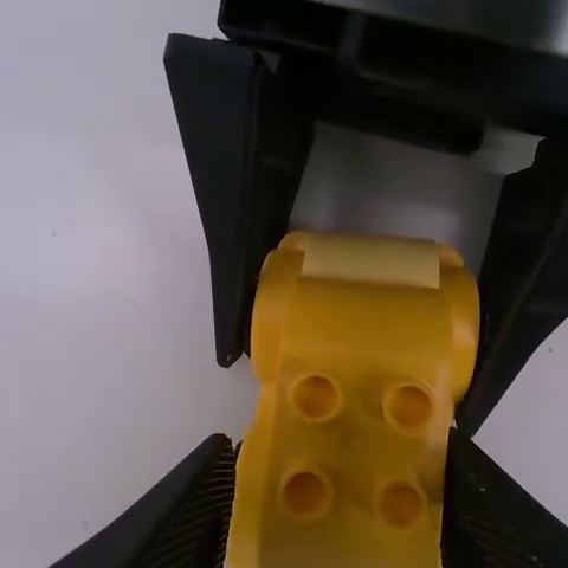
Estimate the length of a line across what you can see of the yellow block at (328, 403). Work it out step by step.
Actual size ≈ 3.7 cm
Edge pixels: (259, 396), (452, 418)
Apparent size = √((452 - 259)² + (418 - 396)²) = 194 px
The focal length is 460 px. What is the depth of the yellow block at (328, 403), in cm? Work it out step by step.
Distance from the camera = focal length × actual size / apparent size = 460 × 3.7 / 194 = 8.8 cm
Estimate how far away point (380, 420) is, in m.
0.082
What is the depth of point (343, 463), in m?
0.080
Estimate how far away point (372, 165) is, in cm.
15.0
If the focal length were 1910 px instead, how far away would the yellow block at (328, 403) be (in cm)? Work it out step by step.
Distance from the camera = focal length × actual size / apparent size = 1910 × 3.7 / 194 = 36.4 cm
